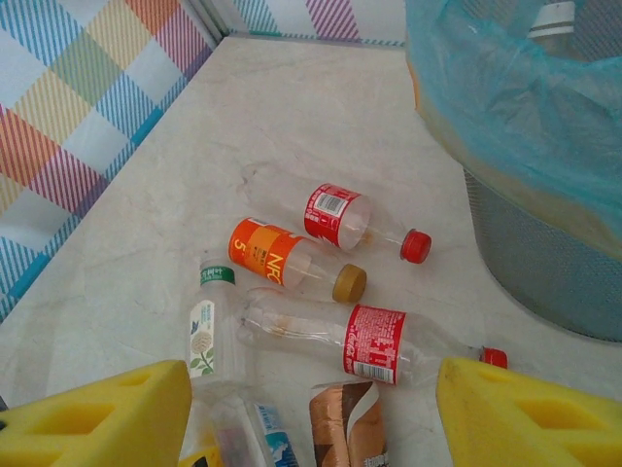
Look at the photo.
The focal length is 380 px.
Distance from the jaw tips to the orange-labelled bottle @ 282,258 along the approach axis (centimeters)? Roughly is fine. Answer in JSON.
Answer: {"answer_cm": 27}
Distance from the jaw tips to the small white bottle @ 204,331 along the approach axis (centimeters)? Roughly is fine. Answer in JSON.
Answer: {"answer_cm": 23}
